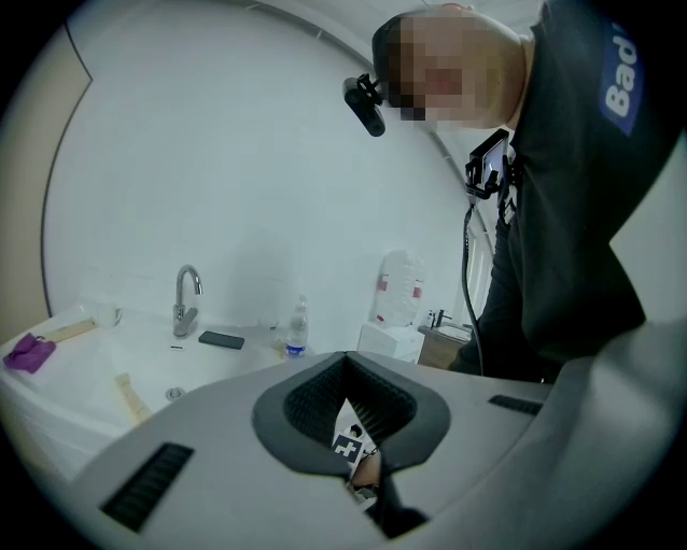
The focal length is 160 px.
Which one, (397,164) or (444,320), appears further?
(444,320)

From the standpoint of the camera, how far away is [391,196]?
1053mm

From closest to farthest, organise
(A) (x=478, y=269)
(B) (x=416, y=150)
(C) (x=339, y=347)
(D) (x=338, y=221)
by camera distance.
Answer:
1. (D) (x=338, y=221)
2. (C) (x=339, y=347)
3. (B) (x=416, y=150)
4. (A) (x=478, y=269)

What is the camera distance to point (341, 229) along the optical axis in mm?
840

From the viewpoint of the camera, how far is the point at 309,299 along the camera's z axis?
77.4cm

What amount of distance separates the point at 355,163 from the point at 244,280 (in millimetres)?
862

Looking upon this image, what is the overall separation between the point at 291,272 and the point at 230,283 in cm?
25.5

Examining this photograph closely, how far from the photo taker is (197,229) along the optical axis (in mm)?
461

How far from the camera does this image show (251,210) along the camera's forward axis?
570 mm

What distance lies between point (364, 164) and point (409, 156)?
619mm

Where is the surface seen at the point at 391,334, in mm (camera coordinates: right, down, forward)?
(272, 338, 874)

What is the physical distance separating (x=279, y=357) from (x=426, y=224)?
1.54m

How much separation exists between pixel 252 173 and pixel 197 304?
1.818ft

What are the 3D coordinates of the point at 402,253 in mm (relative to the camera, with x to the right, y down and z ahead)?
(351, -129, 936)

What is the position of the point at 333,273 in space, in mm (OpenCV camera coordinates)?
(-53, -6, 841)

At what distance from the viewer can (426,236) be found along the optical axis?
1403 mm

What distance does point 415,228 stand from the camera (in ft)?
4.15

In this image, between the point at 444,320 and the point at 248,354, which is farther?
the point at 444,320

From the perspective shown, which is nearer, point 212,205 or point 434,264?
point 212,205

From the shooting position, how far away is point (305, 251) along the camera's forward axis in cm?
73.4

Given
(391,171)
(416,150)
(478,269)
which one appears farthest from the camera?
(478,269)

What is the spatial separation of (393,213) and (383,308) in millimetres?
658

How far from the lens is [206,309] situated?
507 millimetres
